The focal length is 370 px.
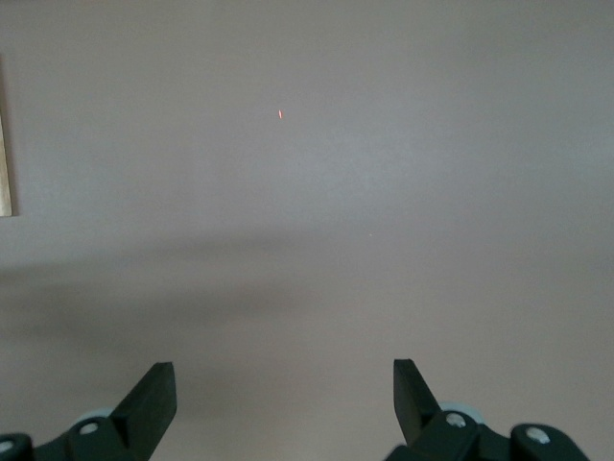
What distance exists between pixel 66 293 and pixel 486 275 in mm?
667

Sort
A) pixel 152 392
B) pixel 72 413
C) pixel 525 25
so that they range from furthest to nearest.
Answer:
pixel 72 413 > pixel 525 25 > pixel 152 392

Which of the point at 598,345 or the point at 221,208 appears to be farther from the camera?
the point at 598,345

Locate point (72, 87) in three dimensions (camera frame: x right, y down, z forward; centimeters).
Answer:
(-35.4, -21.5, 54.8)

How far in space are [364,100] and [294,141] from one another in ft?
0.404

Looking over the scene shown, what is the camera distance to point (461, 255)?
0.590 meters

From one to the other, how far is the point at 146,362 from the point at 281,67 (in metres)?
0.507

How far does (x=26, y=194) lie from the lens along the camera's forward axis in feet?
1.841

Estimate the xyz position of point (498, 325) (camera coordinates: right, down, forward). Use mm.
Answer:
(309, 152, 603)

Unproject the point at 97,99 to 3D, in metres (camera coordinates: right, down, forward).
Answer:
(-0.317, -0.198, 0.551)

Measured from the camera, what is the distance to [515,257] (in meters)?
0.593

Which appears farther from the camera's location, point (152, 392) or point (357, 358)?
point (357, 358)

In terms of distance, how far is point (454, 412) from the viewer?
0.108m

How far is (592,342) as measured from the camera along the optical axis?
2.003 feet

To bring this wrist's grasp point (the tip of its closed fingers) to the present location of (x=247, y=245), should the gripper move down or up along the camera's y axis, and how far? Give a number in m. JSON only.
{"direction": "up", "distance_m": 0.039}

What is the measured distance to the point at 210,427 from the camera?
0.606m

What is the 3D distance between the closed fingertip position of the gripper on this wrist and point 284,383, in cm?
47.8

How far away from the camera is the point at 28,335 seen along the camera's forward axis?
22.91 inches

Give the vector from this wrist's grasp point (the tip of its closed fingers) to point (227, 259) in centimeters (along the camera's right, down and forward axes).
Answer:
(-11.7, -1.6, 41.6)

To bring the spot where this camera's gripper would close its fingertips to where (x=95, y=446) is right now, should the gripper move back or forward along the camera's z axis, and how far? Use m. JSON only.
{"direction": "back", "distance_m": 0.067}

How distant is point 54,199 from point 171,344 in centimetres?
28.7

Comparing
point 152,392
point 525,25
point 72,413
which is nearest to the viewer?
point 152,392

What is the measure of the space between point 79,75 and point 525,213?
0.717m

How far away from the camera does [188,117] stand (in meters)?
0.557

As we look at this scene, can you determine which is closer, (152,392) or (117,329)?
(152,392)

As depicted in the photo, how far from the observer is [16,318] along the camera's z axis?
0.579m

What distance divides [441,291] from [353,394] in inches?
8.72
